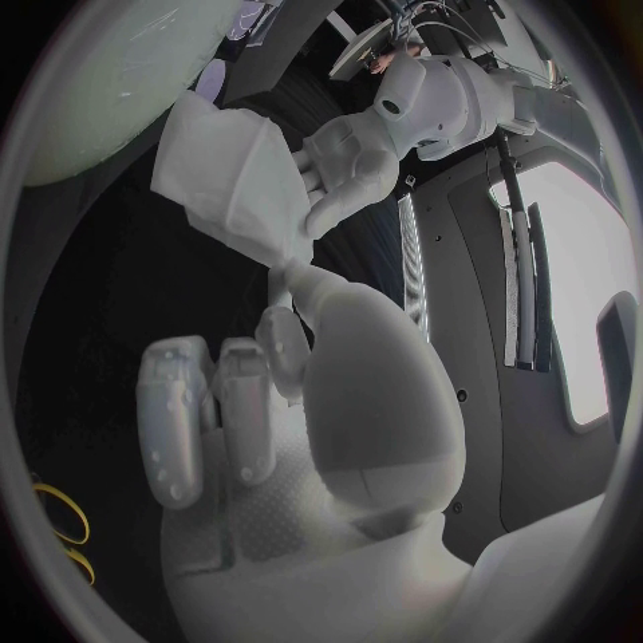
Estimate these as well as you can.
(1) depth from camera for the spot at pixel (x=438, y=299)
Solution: roughly 1.496 meters
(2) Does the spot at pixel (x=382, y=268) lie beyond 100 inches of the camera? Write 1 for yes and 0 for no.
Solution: 0
